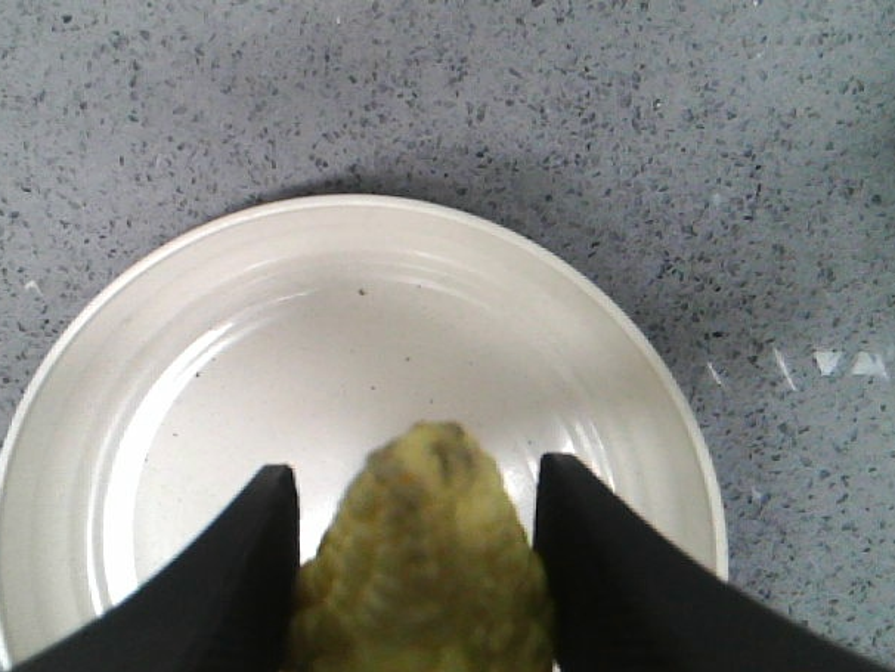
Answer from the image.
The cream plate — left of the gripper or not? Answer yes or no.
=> Yes.
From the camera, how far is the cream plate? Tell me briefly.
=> The cream plate sits about 22.5 cm away.
